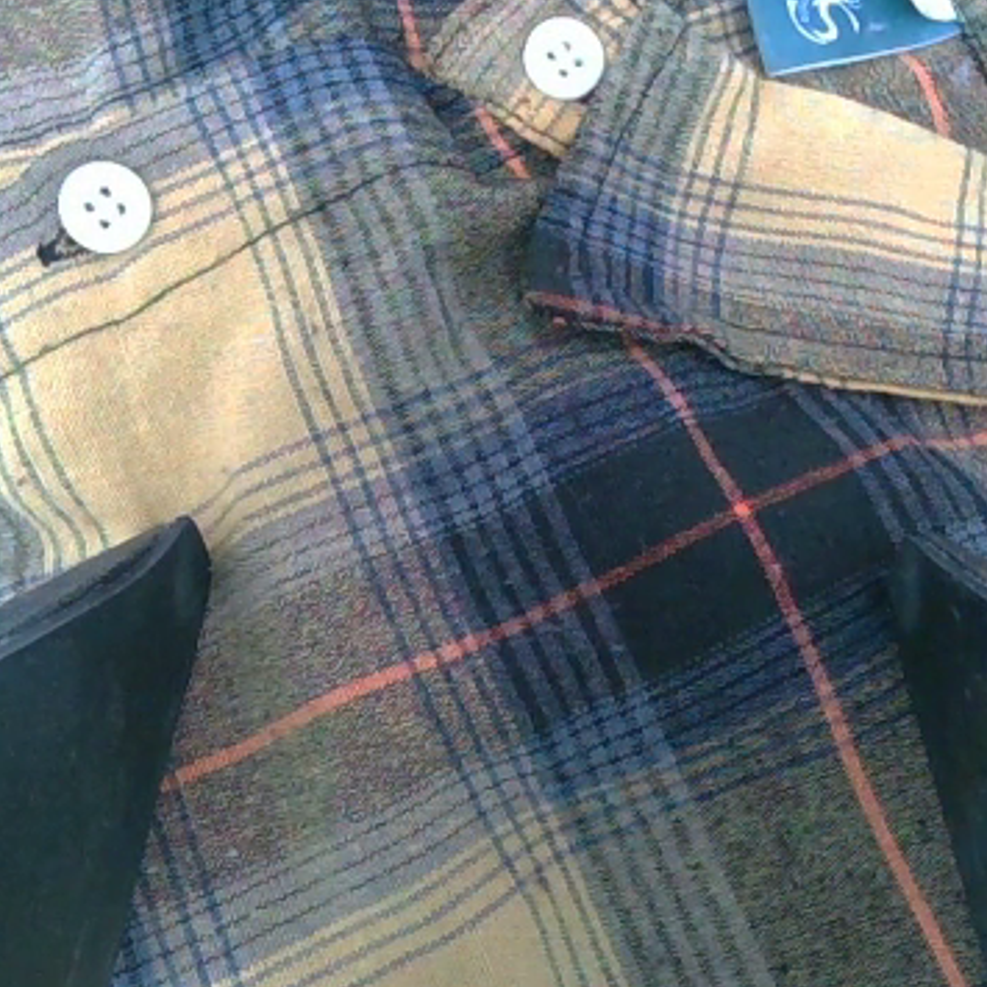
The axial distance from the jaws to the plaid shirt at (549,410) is 1.3 centimetres.
